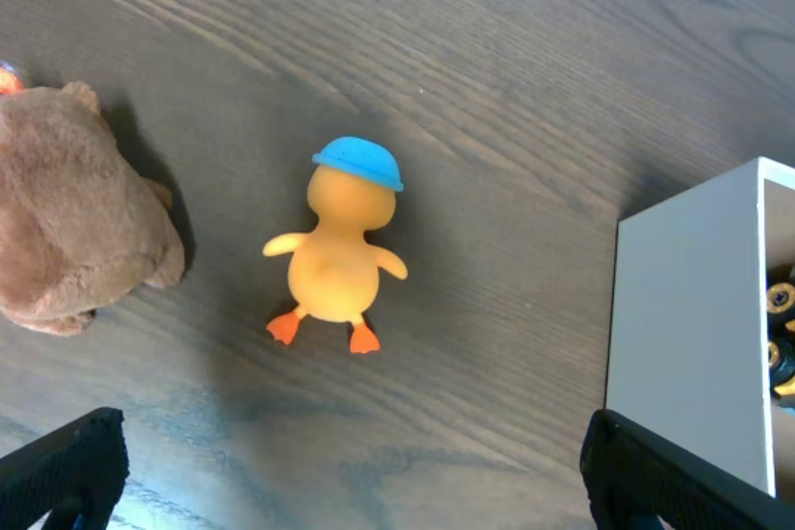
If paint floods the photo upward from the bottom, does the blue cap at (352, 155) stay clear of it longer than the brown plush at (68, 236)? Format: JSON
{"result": "yes"}
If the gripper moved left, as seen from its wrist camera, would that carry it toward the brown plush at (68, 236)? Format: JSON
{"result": "yes"}
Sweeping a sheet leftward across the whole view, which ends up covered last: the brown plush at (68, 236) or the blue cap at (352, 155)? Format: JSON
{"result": "the brown plush"}
